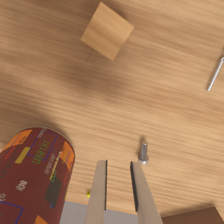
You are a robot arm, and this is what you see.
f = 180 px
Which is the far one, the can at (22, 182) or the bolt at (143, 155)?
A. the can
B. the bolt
B.
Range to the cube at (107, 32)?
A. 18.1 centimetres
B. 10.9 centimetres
B.
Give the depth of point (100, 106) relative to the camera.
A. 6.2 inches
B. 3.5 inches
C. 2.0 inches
A.
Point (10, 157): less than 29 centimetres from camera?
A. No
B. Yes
B.
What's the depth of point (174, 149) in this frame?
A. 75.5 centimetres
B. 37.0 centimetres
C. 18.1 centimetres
C.
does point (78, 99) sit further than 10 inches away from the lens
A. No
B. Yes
A.
